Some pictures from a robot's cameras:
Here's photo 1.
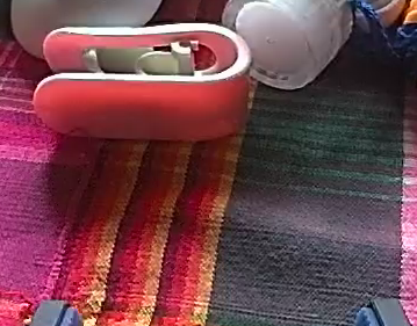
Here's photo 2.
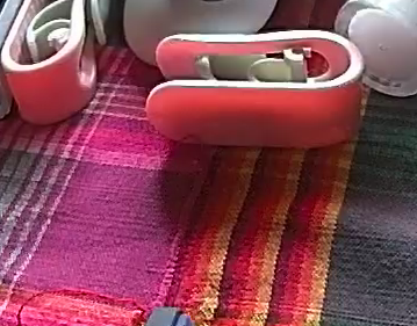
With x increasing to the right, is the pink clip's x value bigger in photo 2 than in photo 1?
yes
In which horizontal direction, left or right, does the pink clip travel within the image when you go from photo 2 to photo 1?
left
